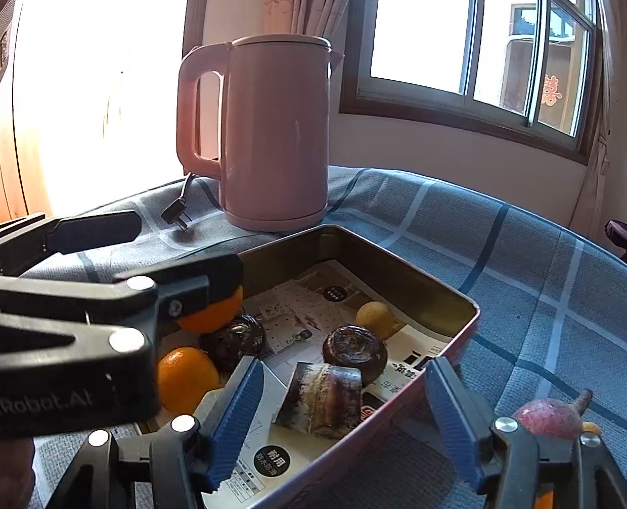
<question>Compared to the reddish fruit at (547, 417), how much farther from the lens is the spot at (233, 360)? (in cm)</question>
<answer>around 6.7 centimetres</answer>
<question>Distance from camera: which is greater, the spot at (551, 360) or the spot at (270, 132)?</question>
<answer>the spot at (270, 132)</answer>
<question>I'd like the distance from the camera to the spot at (234, 476). (in cm)</question>
<answer>around 12.2 centimetres</answer>
<question>What distance separates the spot at (386, 315) from the camera? (in cm)</question>
<answer>around 20.1 centimetres</answer>
<question>Camera distance of the spot at (383, 48)? (in cm)</question>
<answer>around 100.8 centimetres</answer>
<question>Distance of the spot at (258, 95) from the lens? (in cm)</question>
<answer>around 29.7 centimetres</answer>
